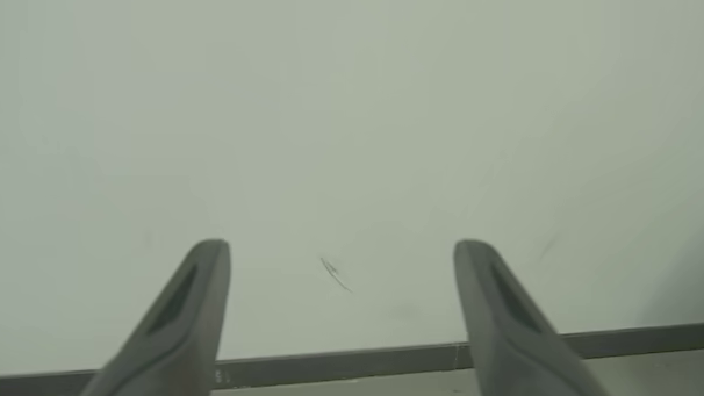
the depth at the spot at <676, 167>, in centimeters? 61.1 cm.
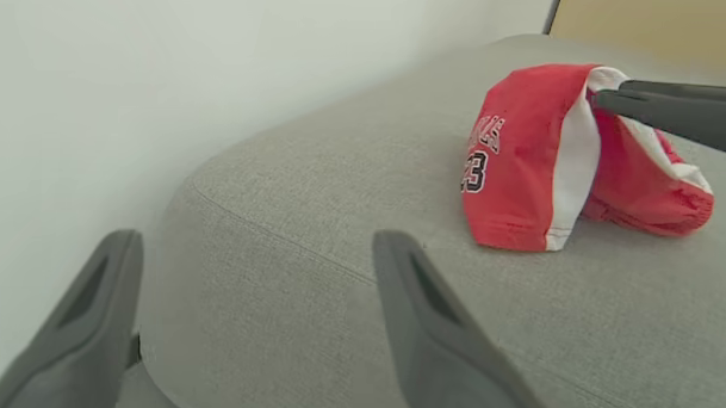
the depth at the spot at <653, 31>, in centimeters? 152.0 cm.
